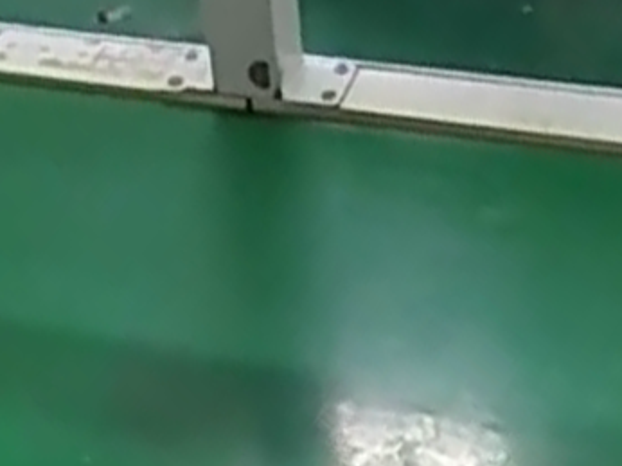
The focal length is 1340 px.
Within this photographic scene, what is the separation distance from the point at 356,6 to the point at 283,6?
0.285 ft

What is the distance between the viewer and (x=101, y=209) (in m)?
0.660

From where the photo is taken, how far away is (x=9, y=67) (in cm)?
75.4

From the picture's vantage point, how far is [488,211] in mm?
645

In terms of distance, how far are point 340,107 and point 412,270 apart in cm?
11.4

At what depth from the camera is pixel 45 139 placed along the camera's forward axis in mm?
704

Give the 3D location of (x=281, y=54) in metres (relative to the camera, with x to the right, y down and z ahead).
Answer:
(-0.015, -0.092, 0.690)

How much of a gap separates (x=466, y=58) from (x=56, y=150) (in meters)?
0.225

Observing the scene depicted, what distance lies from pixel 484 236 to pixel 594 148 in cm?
7.5

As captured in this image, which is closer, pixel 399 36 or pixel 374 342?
pixel 374 342

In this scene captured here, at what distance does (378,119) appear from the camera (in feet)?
2.268

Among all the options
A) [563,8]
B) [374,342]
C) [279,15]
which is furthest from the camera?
[563,8]

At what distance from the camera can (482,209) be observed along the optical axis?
2.119ft

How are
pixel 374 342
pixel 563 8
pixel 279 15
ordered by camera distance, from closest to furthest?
pixel 374 342, pixel 279 15, pixel 563 8

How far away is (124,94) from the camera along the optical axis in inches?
29.00

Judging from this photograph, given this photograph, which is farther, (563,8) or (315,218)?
(563,8)

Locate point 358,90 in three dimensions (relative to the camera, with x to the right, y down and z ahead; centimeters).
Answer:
(2.5, -7.4, 70.0)

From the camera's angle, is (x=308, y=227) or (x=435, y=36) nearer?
(x=308, y=227)

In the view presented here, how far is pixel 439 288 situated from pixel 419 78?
13.5 cm

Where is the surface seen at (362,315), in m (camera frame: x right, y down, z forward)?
(0.023, 0.038, 0.608)

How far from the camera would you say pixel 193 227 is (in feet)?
2.127

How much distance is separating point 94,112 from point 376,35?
0.523 feet

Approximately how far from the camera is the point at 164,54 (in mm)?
739
